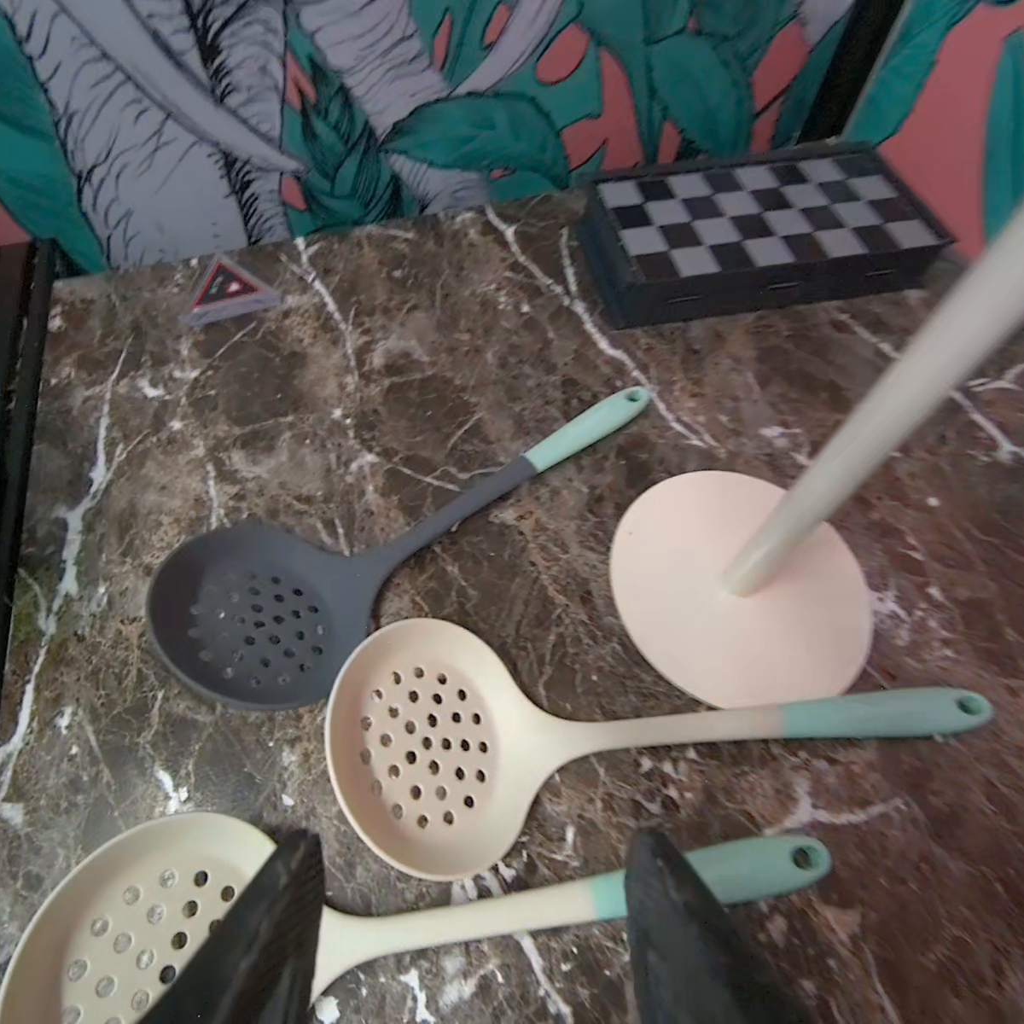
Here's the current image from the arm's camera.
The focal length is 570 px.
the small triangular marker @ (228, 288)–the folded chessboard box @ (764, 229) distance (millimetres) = 396
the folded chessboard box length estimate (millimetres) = 256
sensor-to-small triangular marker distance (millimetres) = 429
